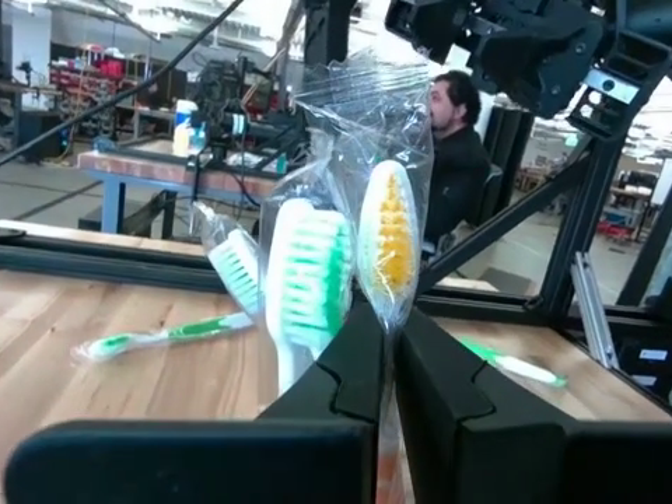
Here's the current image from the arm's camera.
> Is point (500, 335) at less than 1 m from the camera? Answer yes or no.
yes
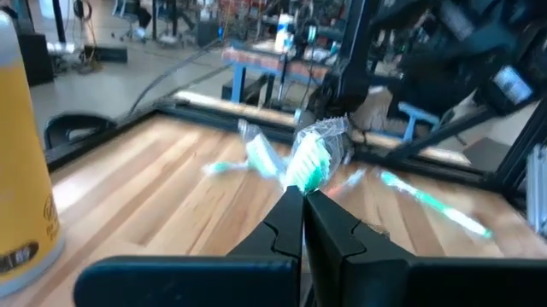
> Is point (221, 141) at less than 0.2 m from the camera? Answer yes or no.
no
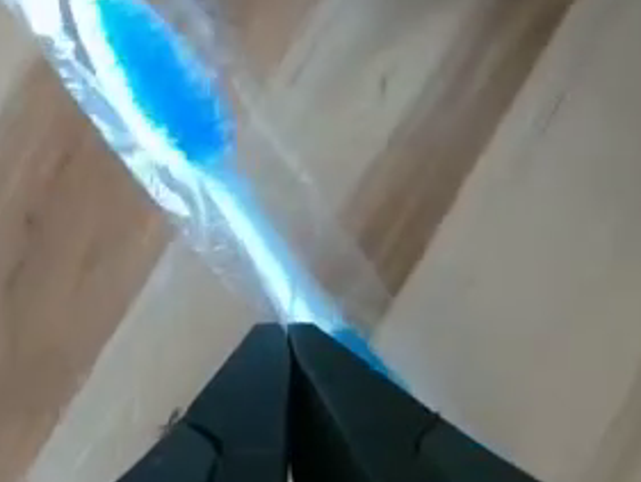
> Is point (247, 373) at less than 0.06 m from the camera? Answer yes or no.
no
